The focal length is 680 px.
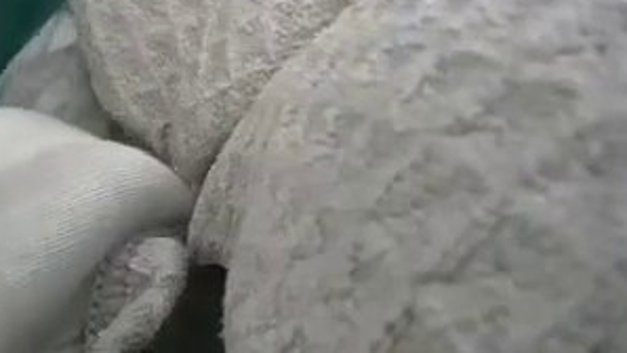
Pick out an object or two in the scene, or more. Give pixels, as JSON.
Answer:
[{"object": "light grey terry towel", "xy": [512, 200]}]

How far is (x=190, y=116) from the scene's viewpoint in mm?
115

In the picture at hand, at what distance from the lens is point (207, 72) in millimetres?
115

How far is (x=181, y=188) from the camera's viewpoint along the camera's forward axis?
0.114 metres

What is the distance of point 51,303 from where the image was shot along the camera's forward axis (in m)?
0.103

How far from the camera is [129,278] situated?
0.107m

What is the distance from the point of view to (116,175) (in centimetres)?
10.9

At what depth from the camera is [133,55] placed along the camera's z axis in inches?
4.69

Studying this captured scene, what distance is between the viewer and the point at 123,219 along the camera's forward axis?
0.356 ft
